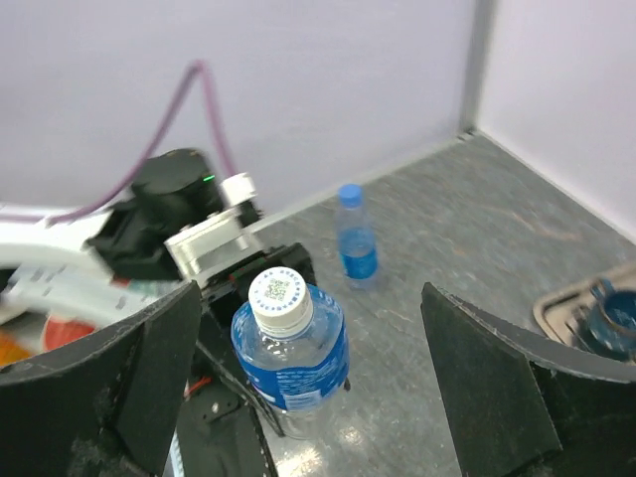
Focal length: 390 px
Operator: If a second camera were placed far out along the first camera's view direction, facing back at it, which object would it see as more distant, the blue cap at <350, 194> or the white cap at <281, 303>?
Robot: the white cap
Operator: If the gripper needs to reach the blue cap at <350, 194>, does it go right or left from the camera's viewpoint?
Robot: right
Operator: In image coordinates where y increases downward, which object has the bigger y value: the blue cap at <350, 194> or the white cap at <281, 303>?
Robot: the white cap
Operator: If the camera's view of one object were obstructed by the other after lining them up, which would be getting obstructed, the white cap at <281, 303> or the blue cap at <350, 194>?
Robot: the blue cap
